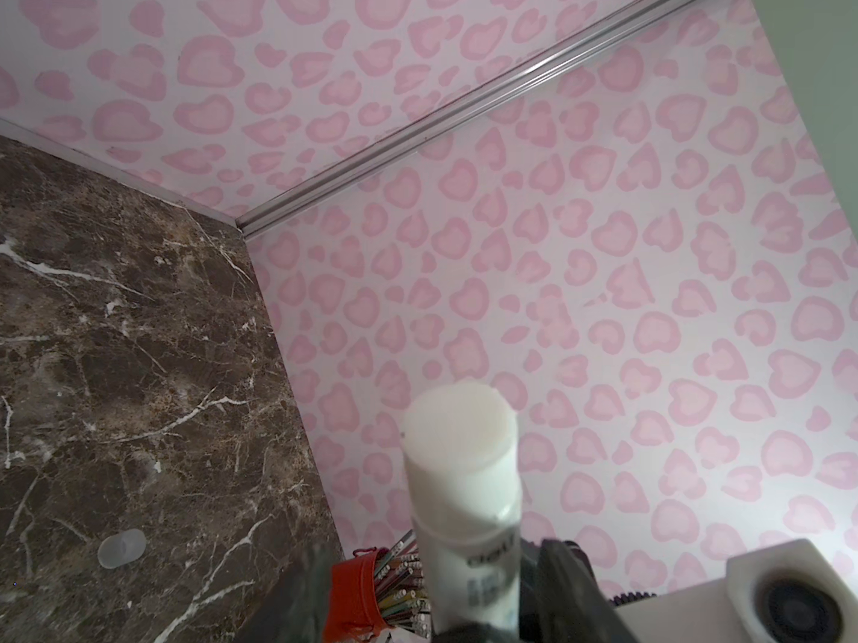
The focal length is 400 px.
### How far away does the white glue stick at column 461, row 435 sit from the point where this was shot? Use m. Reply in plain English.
The white glue stick at column 461, row 435 appears at a camera distance of 0.078 meters.

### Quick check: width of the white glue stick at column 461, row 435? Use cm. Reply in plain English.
For the white glue stick at column 461, row 435, the width is 2.2 centimeters.

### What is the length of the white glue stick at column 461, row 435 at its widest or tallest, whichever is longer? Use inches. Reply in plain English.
The estimate for the length of the white glue stick at column 461, row 435 is 2.2 inches.

